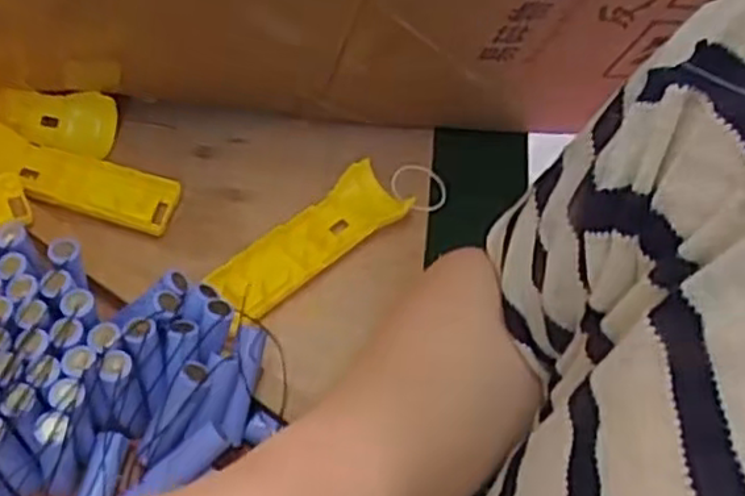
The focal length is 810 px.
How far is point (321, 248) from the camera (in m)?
0.551
